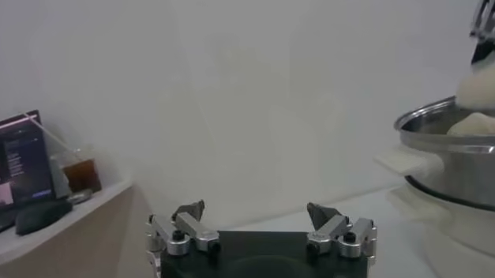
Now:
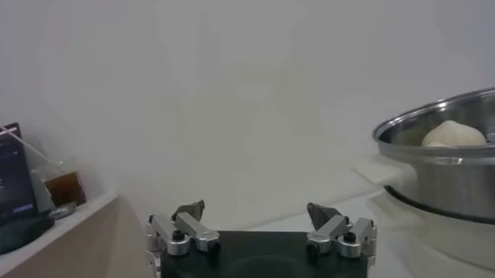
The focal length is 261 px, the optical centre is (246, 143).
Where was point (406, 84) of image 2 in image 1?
[428, 77]
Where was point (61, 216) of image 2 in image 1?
[79, 201]
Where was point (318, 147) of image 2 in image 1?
[334, 140]
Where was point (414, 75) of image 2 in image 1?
[437, 68]
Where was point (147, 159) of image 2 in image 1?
[161, 148]
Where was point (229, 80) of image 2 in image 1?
[245, 70]
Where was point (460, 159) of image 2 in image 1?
[491, 147]
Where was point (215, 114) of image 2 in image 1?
[230, 105]
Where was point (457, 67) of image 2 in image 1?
hidden
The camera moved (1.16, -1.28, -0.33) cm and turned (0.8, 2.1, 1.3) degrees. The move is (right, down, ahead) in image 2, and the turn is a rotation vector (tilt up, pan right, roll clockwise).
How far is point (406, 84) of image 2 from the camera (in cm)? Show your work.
Match in image 1: (428, 77)
Lens distortion: small
Without the rotation = (428, 77) rotated by (-0.8, -2.1, -1.3) degrees = (412, 79)
Disparity in x = 412 - 406 = 6 px, too small to triangulate
Estimated depth: about 62.7 cm
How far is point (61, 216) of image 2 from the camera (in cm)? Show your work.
Match in image 1: (79, 201)
Lens distortion: small
Without the rotation = (79, 201) rotated by (-0.8, -2.1, -1.3) degrees = (66, 210)
Disparity in y = 210 - 216 = -6 px, too small to triangulate
Estimated depth: about 57.8 cm
